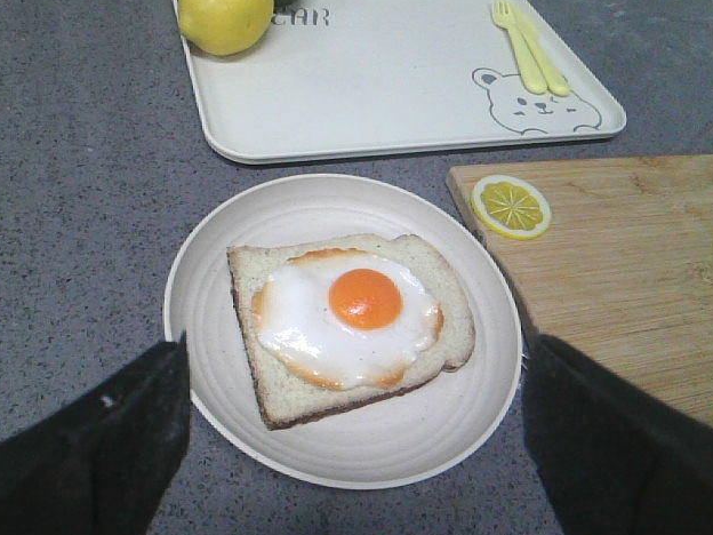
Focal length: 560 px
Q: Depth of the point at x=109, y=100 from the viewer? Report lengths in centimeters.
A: 40.4 cm
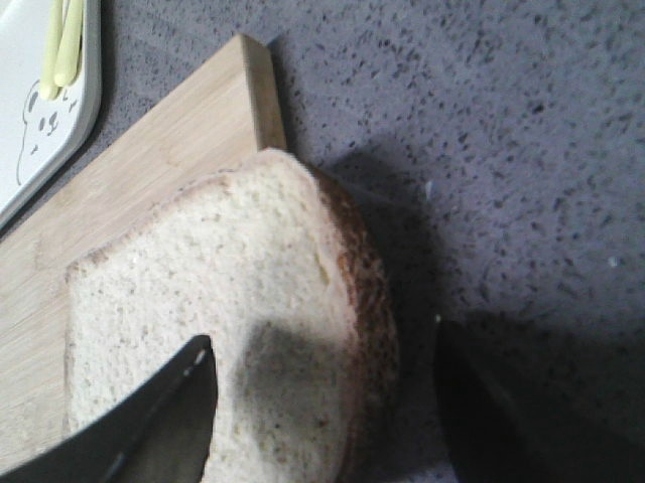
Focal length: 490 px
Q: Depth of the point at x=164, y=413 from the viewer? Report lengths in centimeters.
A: 8.5 cm
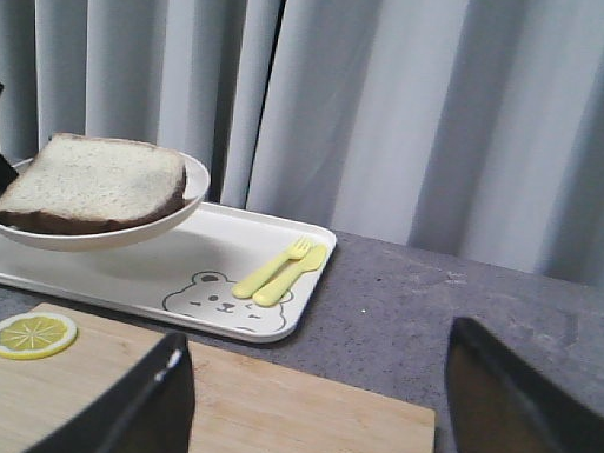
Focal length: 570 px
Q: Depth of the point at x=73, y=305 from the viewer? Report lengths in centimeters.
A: 51.8 cm
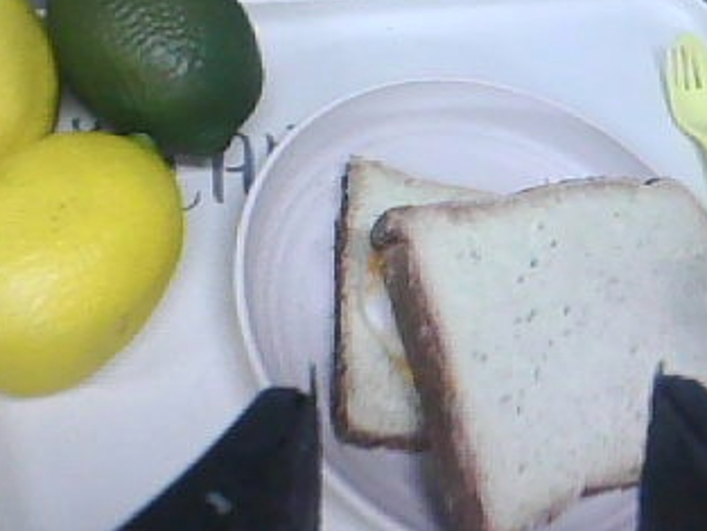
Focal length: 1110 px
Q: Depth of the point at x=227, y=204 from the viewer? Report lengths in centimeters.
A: 39.8 cm
